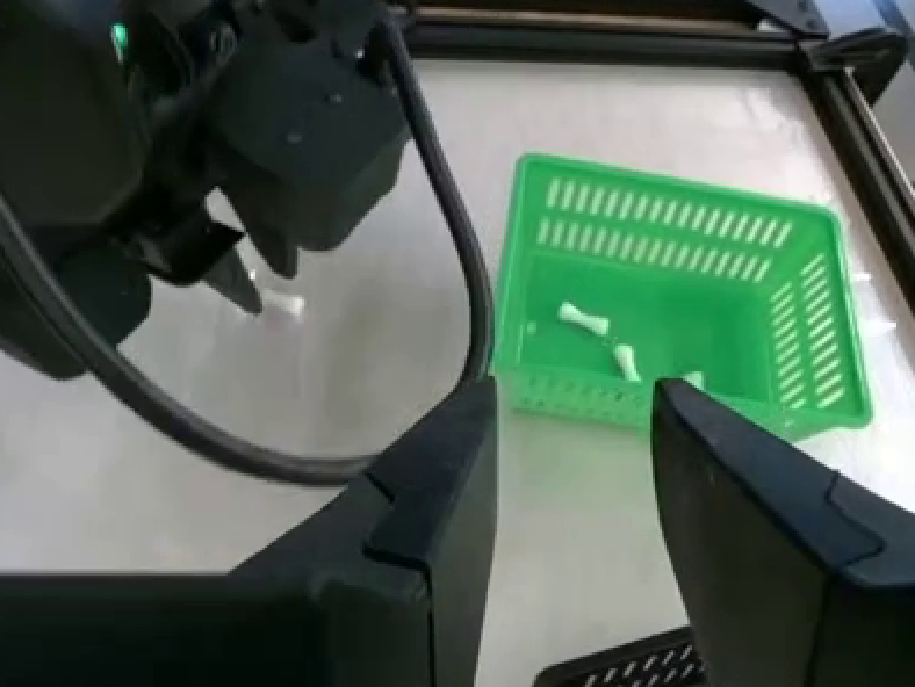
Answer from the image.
Query: If you stood in front of the camera looking at it, would the black basket seen at x=642, y=676 be on your left?
Result: yes
Query: Measured horizontally, which side edge of the photo is a longer distance from the black basket seen at x=642, y=676: left or right?
Result: left
